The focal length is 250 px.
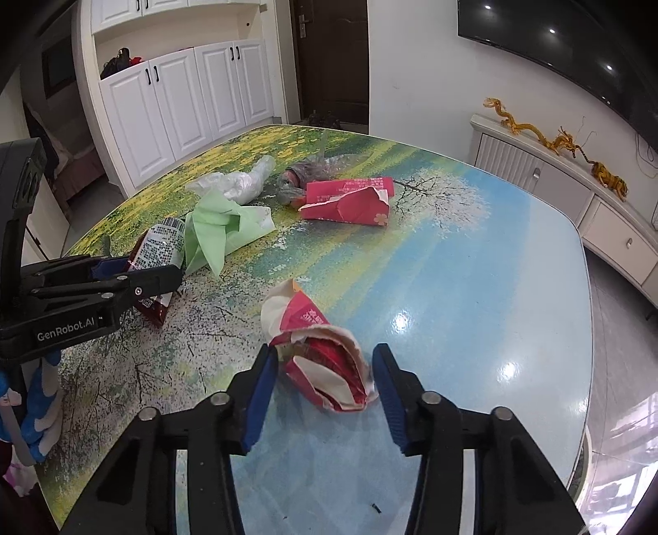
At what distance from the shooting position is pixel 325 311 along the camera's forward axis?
5.83 inches

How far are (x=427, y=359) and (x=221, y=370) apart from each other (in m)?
0.11

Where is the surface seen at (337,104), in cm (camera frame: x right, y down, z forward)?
(11.4, -158.9, 179.2)

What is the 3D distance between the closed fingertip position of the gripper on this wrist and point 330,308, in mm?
31

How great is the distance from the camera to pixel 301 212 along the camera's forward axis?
0.19 metres

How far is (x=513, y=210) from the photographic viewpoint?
0.21 meters

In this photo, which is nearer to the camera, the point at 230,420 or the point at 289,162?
the point at 230,420

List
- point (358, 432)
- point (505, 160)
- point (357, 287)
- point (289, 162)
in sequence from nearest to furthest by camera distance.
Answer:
1. point (358, 432)
2. point (357, 287)
3. point (289, 162)
4. point (505, 160)

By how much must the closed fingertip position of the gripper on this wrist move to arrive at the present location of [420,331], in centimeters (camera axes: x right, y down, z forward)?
(5.3, -1.1, 0.6)

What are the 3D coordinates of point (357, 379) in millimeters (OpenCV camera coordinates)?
(14, 40, 106)

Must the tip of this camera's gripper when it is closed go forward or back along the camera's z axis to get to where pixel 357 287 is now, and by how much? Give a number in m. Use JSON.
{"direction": "forward", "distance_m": 0.029}

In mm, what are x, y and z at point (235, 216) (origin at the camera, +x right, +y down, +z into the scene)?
(-63, -50, 167)

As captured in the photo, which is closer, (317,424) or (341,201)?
(317,424)

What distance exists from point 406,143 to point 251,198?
1.36 m

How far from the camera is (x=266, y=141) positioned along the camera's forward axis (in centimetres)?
36.2

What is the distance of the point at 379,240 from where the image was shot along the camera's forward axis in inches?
7.27

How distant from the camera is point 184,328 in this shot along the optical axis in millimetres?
145

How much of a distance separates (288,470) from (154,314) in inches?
5.01

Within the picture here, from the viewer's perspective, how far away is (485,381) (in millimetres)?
112

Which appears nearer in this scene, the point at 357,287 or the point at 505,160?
the point at 357,287

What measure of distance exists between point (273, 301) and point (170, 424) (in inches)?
3.16

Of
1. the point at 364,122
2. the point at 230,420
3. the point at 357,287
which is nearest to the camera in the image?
the point at 230,420

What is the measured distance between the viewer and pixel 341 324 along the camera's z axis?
142 mm

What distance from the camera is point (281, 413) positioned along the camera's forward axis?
111mm

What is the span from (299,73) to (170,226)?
2445 mm

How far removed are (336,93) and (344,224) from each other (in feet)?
7.25

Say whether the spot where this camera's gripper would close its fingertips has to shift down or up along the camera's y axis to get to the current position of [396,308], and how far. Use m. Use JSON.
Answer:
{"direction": "up", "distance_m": 0.024}
